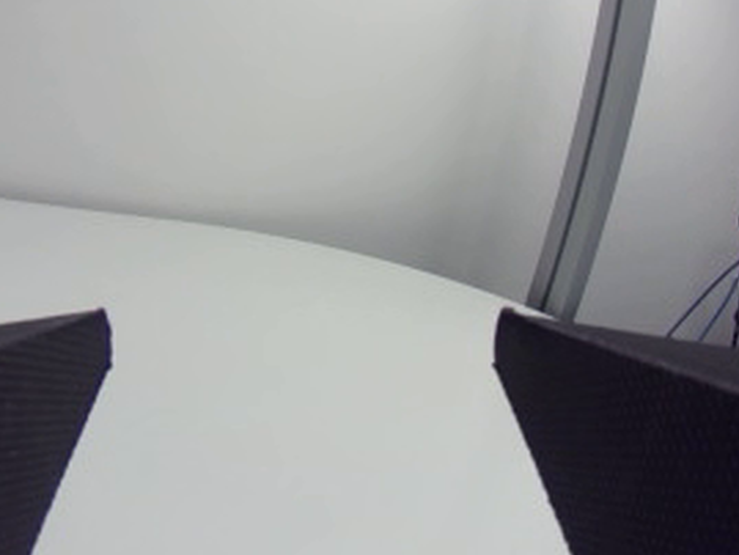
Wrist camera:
**Question:** What's the z-distance of point (x=704, y=17) from the camera?
[A] 969 mm
[B] 548 mm
[C] 1713 mm
**Answer:** A

**Question:** Am I right that point (x=600, y=298) is closer to the camera than point (x=685, y=424), or not?
[A] No
[B] Yes
**Answer:** A

**Question:** Work out how far point (x=155, y=210) is from the camera's viewpoint.
[A] 434 mm
[B] 780 mm
**Answer:** B

**Question:** What's the distance from my viewpoint to point (x=515, y=361)?
[A] 104 mm
[B] 64 mm
**Answer:** A

